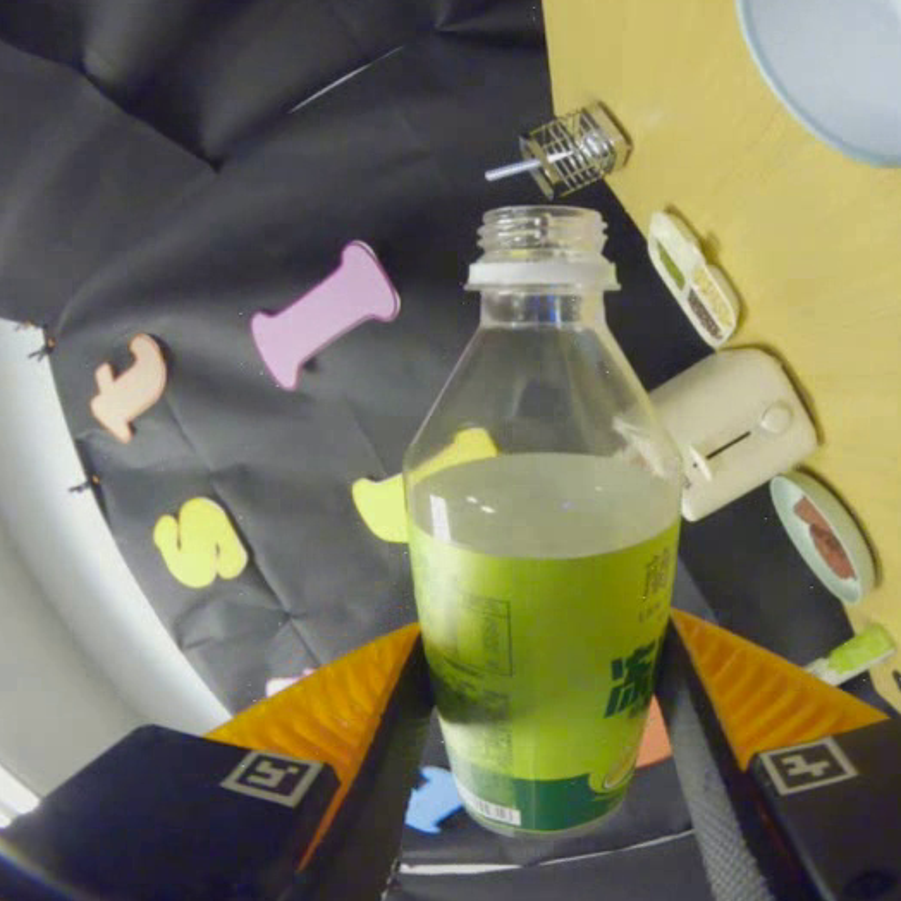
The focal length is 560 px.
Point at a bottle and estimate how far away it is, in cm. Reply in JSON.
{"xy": [539, 458], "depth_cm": 9.8}
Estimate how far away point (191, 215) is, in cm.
87.0
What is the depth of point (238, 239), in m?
0.864
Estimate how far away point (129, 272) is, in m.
0.879
